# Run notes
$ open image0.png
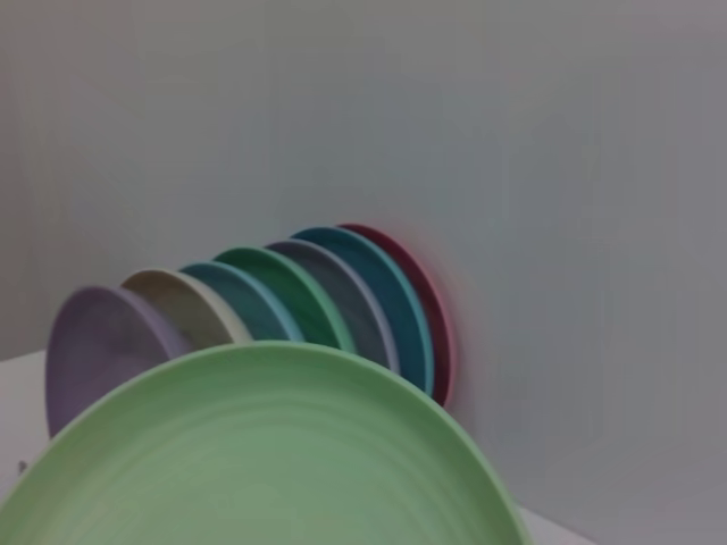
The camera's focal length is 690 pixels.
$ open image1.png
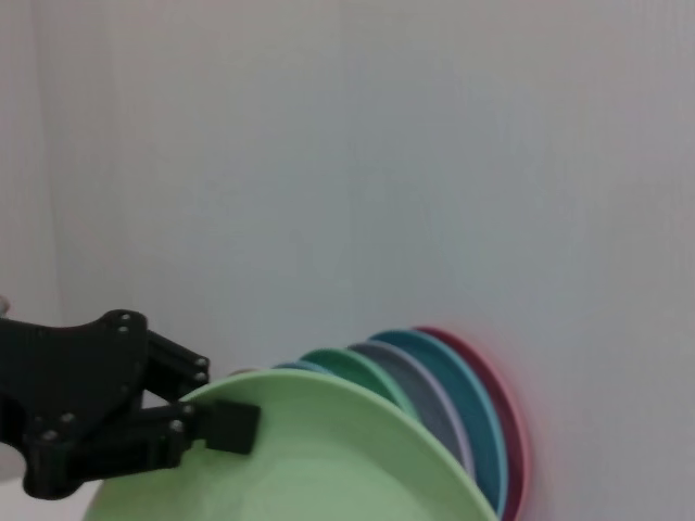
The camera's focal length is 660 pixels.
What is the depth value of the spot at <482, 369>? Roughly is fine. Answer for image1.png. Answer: 51 centimetres
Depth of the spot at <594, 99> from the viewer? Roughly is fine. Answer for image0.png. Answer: 40 centimetres
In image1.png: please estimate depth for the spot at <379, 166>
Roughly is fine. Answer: 56 centimetres
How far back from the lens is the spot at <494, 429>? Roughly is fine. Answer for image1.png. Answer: 47 centimetres
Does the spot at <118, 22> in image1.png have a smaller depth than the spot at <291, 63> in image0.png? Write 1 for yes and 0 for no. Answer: 0
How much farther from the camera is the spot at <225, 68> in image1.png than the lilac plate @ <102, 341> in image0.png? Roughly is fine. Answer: 22 centimetres
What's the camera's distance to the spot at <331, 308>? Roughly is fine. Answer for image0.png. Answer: 45 centimetres
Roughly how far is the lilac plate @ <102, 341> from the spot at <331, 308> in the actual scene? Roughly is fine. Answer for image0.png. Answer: 15 centimetres
